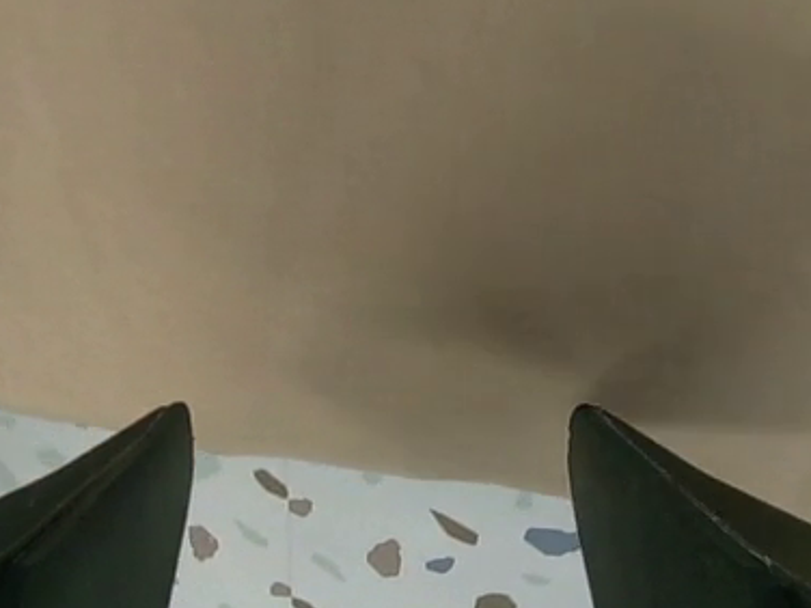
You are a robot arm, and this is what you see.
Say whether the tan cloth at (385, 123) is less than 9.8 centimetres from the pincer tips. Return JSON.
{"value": true}
